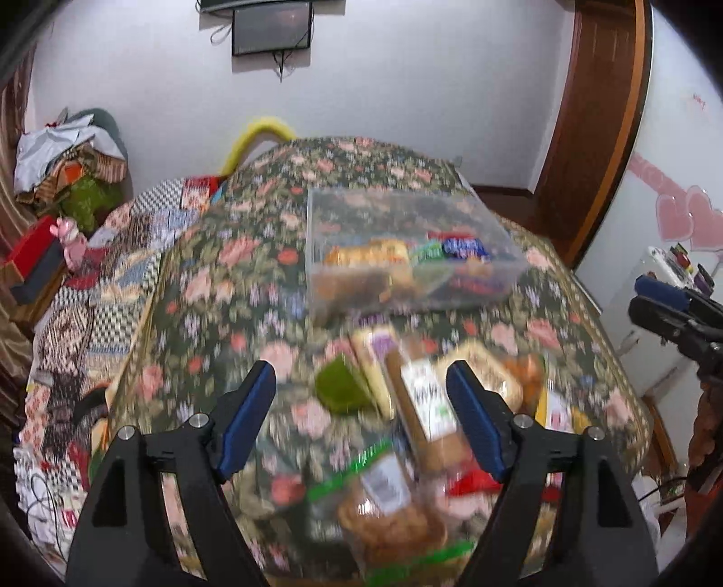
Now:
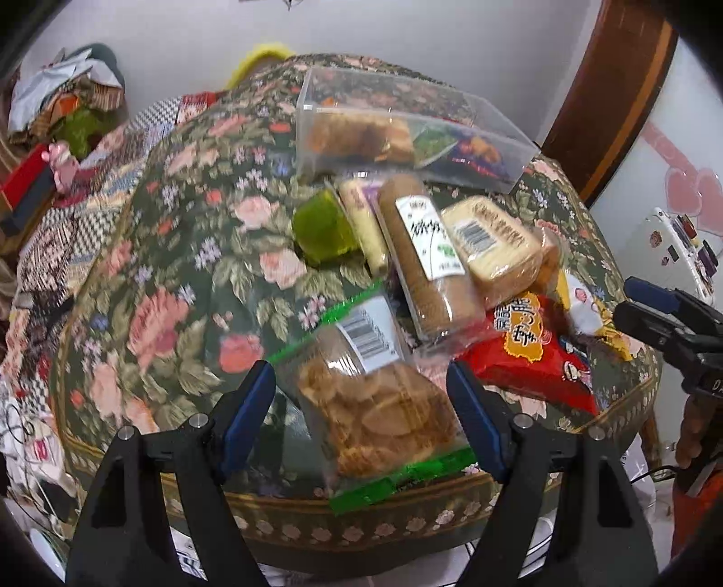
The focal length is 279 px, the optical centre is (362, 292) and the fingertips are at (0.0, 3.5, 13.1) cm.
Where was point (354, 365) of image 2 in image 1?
[376, 508]
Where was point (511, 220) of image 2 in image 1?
[498, 362]
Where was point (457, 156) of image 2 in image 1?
[454, 280]
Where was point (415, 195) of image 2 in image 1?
[416, 361]
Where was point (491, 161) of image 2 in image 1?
[486, 278]
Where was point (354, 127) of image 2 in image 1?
[358, 275]
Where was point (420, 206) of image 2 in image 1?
[421, 373]
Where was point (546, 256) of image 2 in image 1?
[530, 379]
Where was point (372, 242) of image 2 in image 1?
[382, 395]
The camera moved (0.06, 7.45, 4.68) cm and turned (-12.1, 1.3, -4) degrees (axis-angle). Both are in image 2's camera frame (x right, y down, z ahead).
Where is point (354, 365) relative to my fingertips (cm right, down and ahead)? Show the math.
Match in image 1: (376, 508)
Lens distortion: too large to triangulate
Estimated depth ≈ 11.3 cm
Right of the camera = (x - centre x) · depth / focal length = (354 - 362) · 11.3 / 279 = -0.3 cm
Down from the camera = (y - centre y) · depth / focal length = (365 - 292) · 11.3 / 279 = 3.0 cm
From the fingertips = (right, down, depth) - fingertips = (-0.3, 3.0, 11.3) - (0.0, 3.5, 13.1) = (-0.3, -0.5, -1.8) cm
Would the fingertips close on that exact spot? yes
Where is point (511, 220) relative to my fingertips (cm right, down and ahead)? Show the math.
Match in image 1: (498, 362)
Lens distortion: too large to triangulate
Estimated depth ≈ 17.0 cm
Right of the camera ≈ 10.5 cm
Down from the camera ≈ -5.0 cm
From the fingertips = (right, down, depth) - fingertips = (10.5, -5.0, 17.0) - (0.0, 3.5, 13.1) = (10.5, -8.5, 3.9) cm
Would the fingertips close on that exact spot? no
